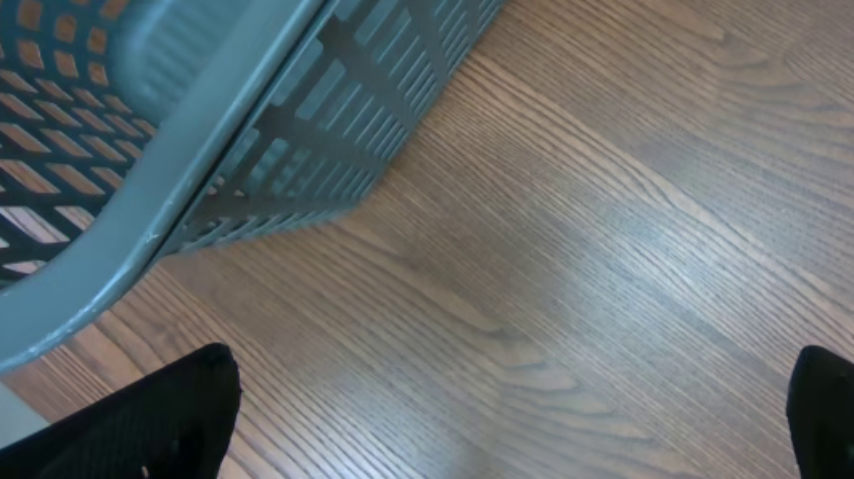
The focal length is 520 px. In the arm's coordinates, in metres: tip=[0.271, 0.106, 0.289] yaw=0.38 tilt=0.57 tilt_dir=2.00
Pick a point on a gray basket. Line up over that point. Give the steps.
Gray basket: pixel (234, 37)
Spot straight below the gripper: (515, 283)
Offset right in the image ≈ -0.074 m
Offset up in the image ≈ 0.079 m
Image right, in the arm's axes = (cos(yaw), sin(yaw)) = (cos(0.38), sin(0.38)) = (0.929, 0.371)
Image up, in the arm's axes = (-sin(yaw), cos(yaw)) = (-0.371, 0.929)
Move = offset right × image right + offset up × image up = -0.074 × (0.929, 0.371) + 0.079 × (-0.371, 0.929) = (-0.098, 0.046) m
New position = tip + move = (0.271, 0.106) + (-0.098, 0.046) = (0.173, 0.152) m
Length of the move = √((-0.098)² + 0.046²) = 0.108 m
Lined up to begin with (within 0.02 m)? 0.108 ≥ 0.02, so no
